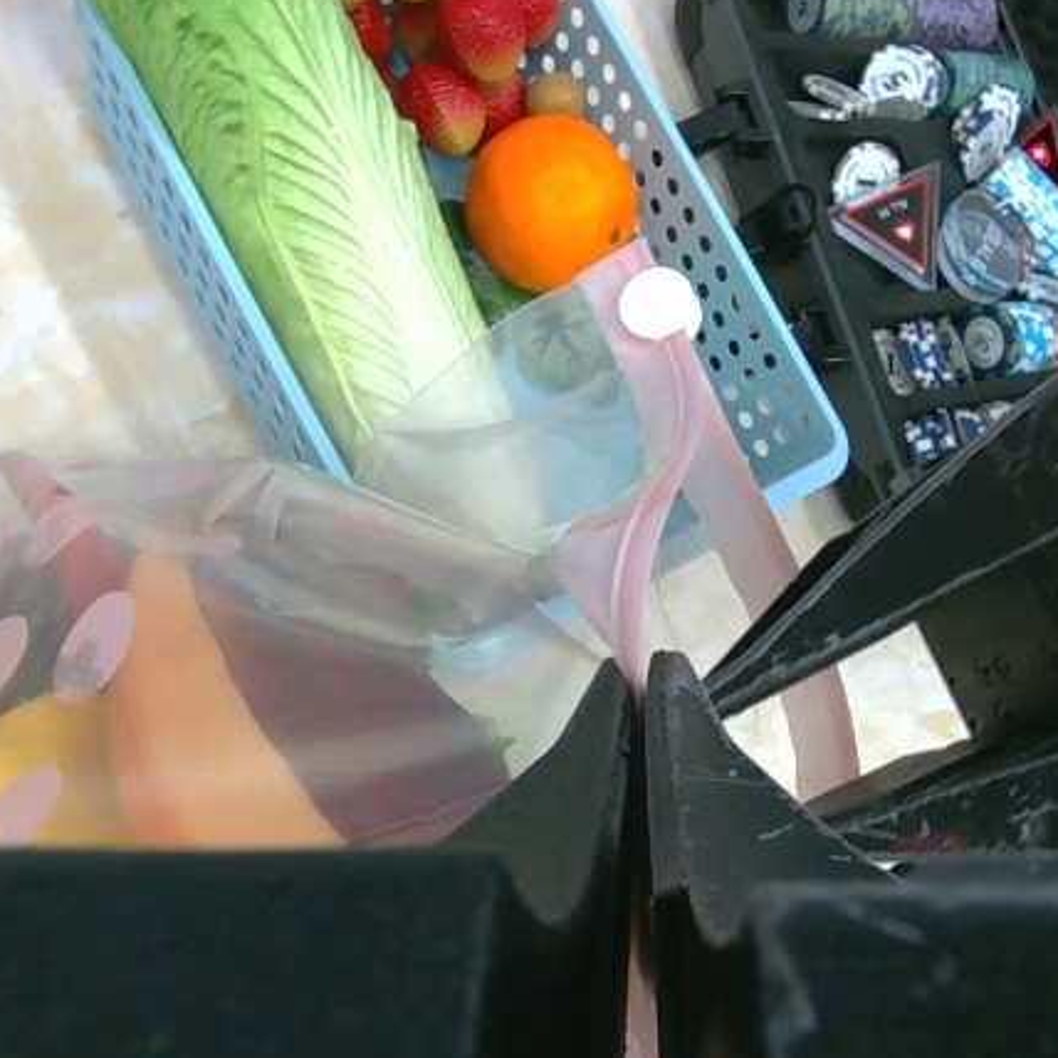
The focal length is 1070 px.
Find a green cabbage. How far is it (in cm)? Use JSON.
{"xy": [300, 144], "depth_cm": 34.8}
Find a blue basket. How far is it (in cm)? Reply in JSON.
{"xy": [772, 396], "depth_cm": 47.4}
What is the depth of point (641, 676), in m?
0.14
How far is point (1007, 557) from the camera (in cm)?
17.0
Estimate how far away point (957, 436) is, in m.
0.53
